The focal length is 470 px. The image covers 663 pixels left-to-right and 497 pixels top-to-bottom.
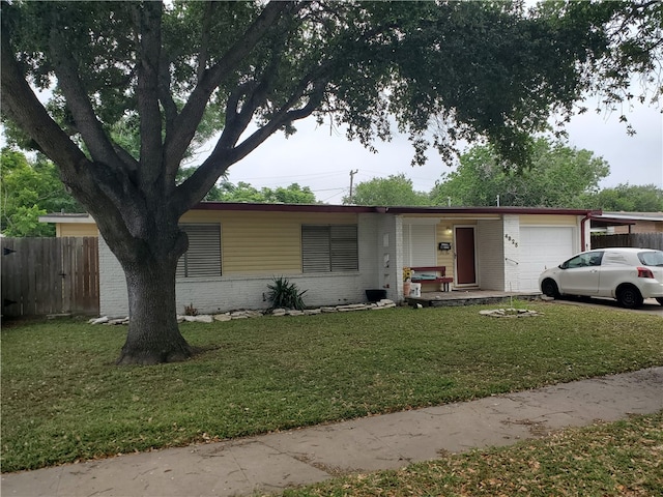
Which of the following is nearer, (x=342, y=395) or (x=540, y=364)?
(x=342, y=395)

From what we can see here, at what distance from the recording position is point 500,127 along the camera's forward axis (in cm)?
918

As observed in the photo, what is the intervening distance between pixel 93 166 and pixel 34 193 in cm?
1965

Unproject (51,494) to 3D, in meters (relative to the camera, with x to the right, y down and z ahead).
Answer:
(-1.90, 1.67, 3.20)

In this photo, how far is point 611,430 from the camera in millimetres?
4258

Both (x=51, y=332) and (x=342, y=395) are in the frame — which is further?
(x=51, y=332)

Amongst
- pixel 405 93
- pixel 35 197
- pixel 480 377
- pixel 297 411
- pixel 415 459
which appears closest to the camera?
pixel 415 459

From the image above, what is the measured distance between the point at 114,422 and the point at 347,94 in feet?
24.8

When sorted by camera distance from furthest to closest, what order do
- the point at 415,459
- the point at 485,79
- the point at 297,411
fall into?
the point at 485,79 → the point at 297,411 → the point at 415,459

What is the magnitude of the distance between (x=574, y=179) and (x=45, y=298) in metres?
32.6

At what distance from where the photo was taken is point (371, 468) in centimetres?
356

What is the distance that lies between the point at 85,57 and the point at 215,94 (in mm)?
3411

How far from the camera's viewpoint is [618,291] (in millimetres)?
12297

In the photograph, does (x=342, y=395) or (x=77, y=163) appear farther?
(x=77, y=163)

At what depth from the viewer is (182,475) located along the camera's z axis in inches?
136

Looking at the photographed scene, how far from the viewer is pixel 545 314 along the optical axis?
11.0m

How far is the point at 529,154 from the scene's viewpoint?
1005 centimetres

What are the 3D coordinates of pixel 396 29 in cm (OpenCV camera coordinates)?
(111, -376, 808)

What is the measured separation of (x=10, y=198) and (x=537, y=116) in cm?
2327

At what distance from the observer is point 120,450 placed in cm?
387

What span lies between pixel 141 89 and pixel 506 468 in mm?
6917

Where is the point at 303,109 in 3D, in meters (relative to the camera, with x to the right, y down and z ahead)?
(-0.56, -2.74, 9.28)

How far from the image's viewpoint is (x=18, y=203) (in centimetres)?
2273
